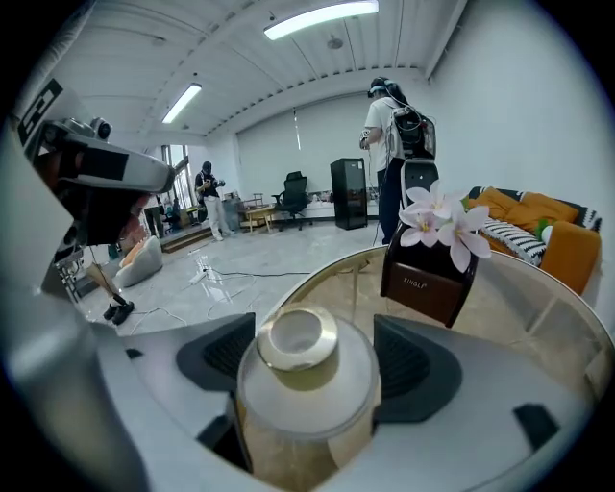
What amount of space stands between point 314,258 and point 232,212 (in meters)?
3.086

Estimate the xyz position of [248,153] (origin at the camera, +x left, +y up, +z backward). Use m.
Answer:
(1.644, 2.512, -3.374)

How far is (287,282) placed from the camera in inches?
43.37

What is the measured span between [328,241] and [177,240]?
3.513 metres

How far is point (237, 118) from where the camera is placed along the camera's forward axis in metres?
2.863

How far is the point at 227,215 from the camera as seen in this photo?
337.7 centimetres

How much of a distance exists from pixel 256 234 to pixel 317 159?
2.111 m

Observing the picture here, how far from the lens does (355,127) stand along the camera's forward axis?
2.413 m

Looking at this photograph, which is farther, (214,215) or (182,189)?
(182,189)

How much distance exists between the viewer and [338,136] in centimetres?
259.3

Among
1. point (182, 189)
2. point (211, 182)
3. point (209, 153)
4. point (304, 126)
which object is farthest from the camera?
point (182, 189)

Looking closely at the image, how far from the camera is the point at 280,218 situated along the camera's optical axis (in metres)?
3.589

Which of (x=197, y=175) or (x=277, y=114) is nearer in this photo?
(x=197, y=175)

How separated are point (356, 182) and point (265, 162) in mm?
2505

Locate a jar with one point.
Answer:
(313, 358)

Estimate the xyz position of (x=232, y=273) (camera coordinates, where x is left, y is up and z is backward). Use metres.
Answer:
(0.778, -0.278, -1.353)

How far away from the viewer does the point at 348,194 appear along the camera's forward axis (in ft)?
6.860

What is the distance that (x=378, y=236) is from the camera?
1.813m
